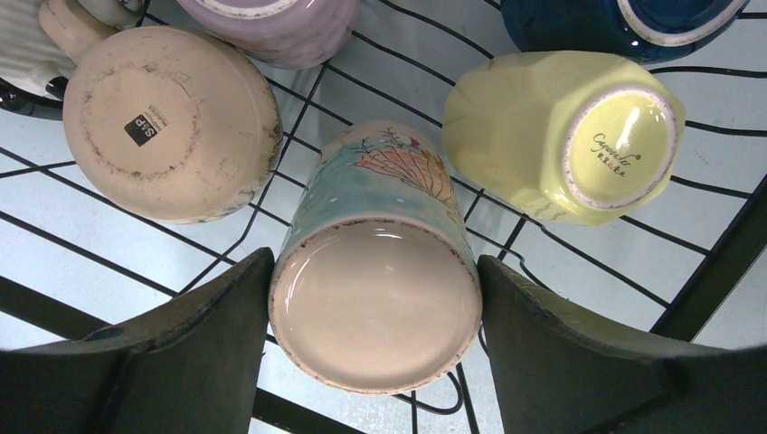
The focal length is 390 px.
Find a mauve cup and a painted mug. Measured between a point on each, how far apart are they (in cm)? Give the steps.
Mauve cup: at (291, 32), depth ≈ 17.7 cm
Painted mug: at (174, 127), depth ≈ 17.0 cm
Difference across the image ≈ 6.7 cm
Depth difference = 17.7 - 17.0 = 0.7 cm
Straight-line distance = √(difference across the image² + depth difference²) = √(6.7² + 0.7²) = 6.7 cm
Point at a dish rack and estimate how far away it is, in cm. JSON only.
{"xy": [650, 268], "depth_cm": 30.7}
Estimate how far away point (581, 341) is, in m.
0.07
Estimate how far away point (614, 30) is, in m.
0.17
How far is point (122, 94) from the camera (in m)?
0.17
